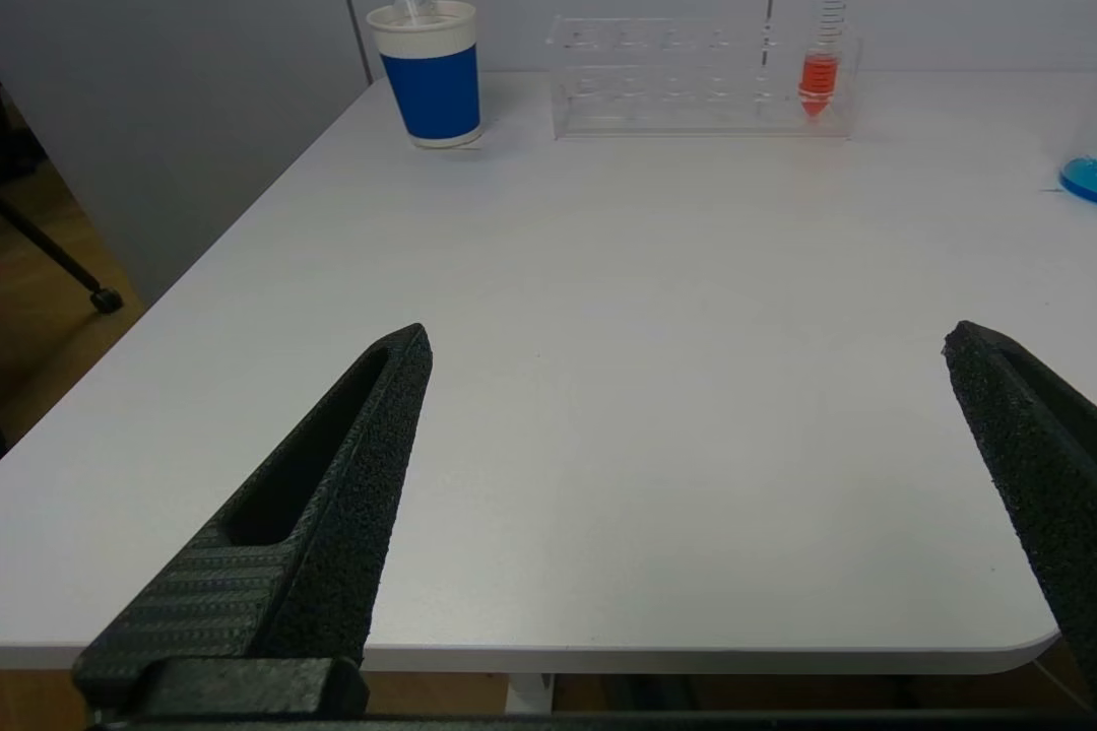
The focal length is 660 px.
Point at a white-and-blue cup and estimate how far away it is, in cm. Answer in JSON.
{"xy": [428, 49], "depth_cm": 46.6}
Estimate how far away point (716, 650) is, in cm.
21.0
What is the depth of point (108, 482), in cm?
26.4
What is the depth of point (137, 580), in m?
0.231
